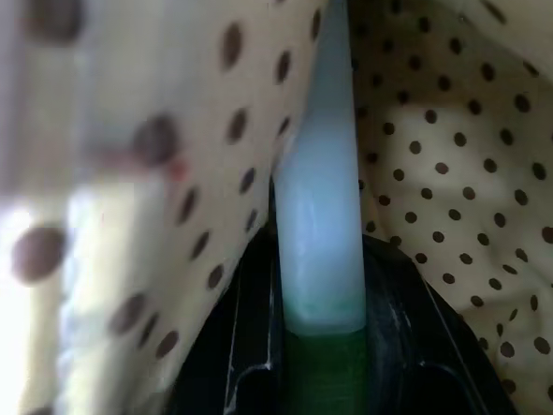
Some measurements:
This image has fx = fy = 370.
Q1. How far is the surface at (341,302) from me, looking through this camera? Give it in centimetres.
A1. 7.0 cm.

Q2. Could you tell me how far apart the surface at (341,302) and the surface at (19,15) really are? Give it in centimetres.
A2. 6.4 cm.

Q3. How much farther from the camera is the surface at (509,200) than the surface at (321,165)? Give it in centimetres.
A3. 2.7 cm.

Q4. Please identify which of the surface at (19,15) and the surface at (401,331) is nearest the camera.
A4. The surface at (19,15).

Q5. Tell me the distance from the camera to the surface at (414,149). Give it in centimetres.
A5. 10.7 cm.

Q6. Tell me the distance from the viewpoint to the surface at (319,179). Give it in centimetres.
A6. 6.9 cm.

